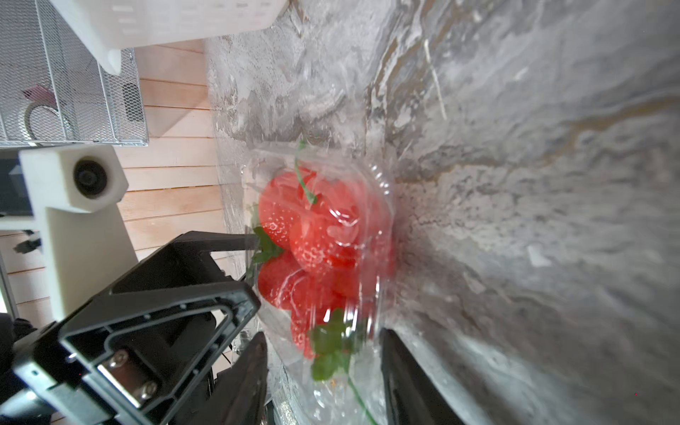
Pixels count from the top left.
Say whether the white basket at (114, 25) is less than 40 cm from the pincer tips. Return a boolean.
true

